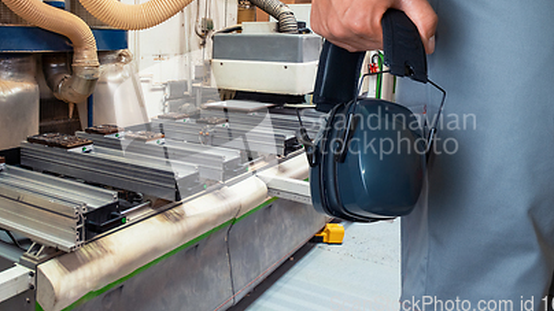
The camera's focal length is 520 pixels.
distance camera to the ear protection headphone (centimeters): 43.9
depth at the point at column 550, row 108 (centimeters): 40.8
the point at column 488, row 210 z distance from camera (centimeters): 42.0
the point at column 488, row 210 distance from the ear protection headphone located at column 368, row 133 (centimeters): 11.3
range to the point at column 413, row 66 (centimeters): 38.2
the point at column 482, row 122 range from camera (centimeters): 42.1
